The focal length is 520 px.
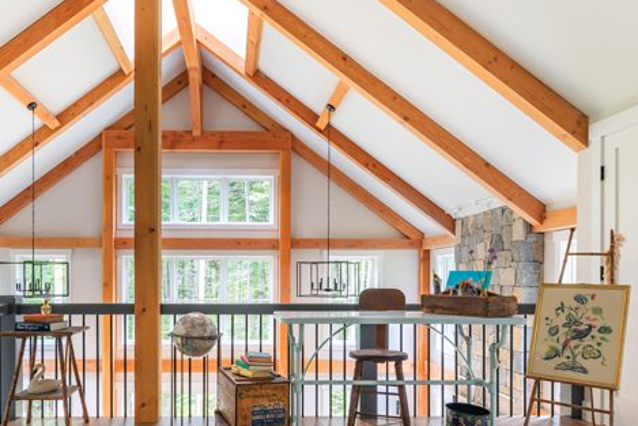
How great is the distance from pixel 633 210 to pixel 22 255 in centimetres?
833

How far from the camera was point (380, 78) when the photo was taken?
5521mm

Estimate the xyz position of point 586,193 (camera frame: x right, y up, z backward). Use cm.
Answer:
(202, 13, -422)

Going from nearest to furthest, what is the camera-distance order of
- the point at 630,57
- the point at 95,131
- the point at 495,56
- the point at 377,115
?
1. the point at 630,57
2. the point at 495,56
3. the point at 377,115
4. the point at 95,131

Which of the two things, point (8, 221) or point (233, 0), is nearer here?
point (233, 0)

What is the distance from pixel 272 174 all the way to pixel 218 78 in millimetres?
1755

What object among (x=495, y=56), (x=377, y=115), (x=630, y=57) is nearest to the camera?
(x=630, y=57)

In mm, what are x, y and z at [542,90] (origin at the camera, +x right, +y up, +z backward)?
(1682, 919, -4261)

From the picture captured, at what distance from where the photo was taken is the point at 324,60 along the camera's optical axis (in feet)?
18.2

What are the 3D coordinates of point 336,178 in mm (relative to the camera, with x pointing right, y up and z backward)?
(262, 545, -8786)

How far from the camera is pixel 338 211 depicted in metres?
8.78

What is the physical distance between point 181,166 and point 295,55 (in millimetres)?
3141

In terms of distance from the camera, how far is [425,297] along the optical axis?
3077 mm

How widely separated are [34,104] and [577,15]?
5.53 m

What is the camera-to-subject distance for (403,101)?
18.4ft

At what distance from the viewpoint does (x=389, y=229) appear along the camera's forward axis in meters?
8.94

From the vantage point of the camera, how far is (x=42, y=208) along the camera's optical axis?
26.9 ft

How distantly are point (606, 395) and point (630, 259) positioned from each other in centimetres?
104

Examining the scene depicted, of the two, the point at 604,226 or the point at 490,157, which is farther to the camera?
the point at 490,157

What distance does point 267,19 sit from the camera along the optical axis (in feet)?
17.8

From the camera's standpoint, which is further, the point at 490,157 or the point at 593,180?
the point at 490,157

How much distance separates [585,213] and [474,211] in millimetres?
2797

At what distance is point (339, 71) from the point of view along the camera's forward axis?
555 centimetres
